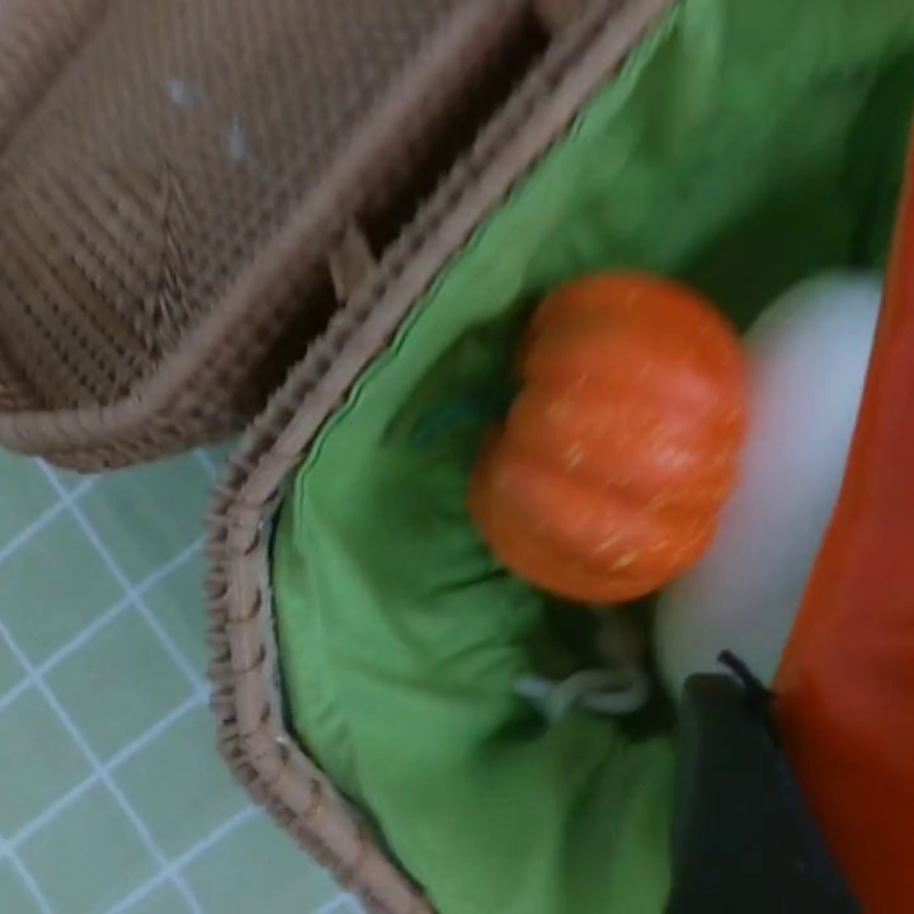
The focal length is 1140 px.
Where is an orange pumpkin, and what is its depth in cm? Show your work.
Pixel: (602, 480)
Edge pixels: (559, 594), (677, 284)
Size in pixels = √((677 − 559)² + (594 − 284)²) = 332 px
True size ≈ 7.5 cm
Distance = focal length × true size / size in pixels = 1140 × 7.5 / 332 = 25.8 cm
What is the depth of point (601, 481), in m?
0.244
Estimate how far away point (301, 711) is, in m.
0.246
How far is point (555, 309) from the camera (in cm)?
25.9
